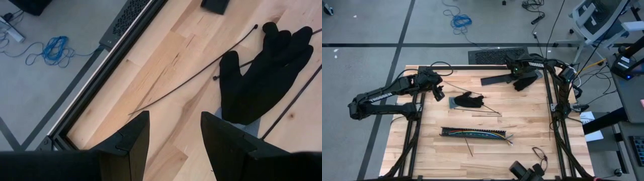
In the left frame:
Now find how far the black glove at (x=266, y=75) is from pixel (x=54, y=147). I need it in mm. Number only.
405
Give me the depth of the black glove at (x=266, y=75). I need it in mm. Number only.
258
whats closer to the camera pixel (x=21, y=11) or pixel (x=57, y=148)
pixel (x=57, y=148)
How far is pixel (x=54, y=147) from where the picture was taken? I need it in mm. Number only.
316
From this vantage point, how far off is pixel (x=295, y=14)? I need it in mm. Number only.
293
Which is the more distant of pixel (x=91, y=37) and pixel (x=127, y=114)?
pixel (x=91, y=37)
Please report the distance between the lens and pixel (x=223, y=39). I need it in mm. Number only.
314
